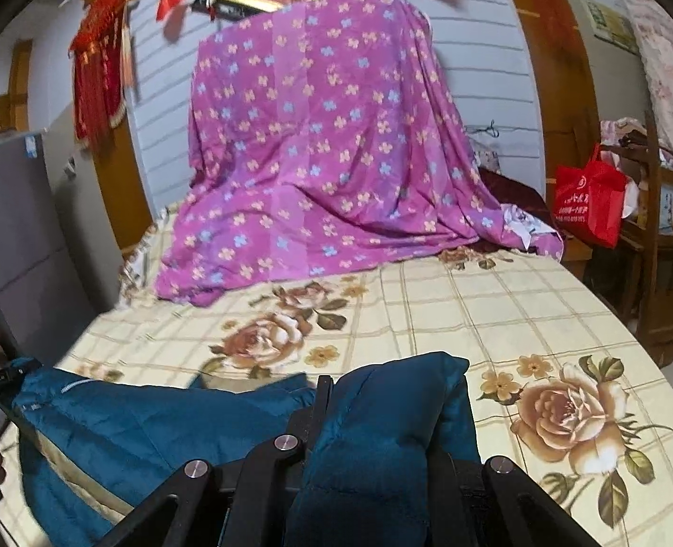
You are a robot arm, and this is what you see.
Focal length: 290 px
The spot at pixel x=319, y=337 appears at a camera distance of 50 cm.
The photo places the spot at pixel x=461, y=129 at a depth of 78 cm.
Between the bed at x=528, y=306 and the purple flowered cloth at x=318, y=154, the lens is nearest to the bed.
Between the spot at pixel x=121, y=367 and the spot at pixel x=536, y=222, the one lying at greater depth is the spot at pixel x=536, y=222.
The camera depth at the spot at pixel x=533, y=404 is 27 cm.
